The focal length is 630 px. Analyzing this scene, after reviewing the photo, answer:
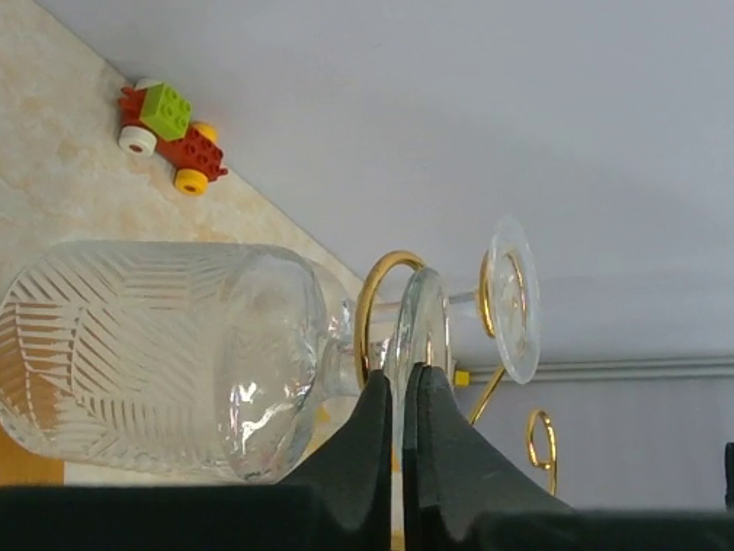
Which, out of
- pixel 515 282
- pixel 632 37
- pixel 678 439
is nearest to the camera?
pixel 515 282

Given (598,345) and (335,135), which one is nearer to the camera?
(335,135)

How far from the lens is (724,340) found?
0.96 metres

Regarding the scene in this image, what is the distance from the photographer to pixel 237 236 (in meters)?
0.65

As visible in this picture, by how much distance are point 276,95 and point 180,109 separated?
80mm

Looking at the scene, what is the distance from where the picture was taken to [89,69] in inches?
20.07

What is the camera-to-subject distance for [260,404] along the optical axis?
0.16 meters

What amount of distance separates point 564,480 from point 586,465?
4.7 cm

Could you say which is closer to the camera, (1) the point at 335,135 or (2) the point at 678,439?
(1) the point at 335,135

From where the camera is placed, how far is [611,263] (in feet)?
2.51

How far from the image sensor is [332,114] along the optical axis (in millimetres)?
562

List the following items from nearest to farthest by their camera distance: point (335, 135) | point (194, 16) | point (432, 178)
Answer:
1. point (194, 16)
2. point (335, 135)
3. point (432, 178)

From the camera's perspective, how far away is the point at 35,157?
1.512 ft

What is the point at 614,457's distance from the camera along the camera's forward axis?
1.06m

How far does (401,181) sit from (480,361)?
604mm

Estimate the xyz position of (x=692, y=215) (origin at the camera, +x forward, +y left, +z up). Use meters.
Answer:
(0.644, -0.345, 0.063)

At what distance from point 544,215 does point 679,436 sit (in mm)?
590

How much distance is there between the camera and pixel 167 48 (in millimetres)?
507

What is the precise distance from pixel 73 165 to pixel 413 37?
0.893 ft

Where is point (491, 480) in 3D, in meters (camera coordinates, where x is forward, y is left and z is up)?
(0.080, -0.016, -0.027)

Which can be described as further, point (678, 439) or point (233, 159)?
point (678, 439)

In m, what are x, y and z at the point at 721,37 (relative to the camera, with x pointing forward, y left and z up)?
(0.428, -0.249, 0.168)

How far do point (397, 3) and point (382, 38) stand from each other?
0.113 ft
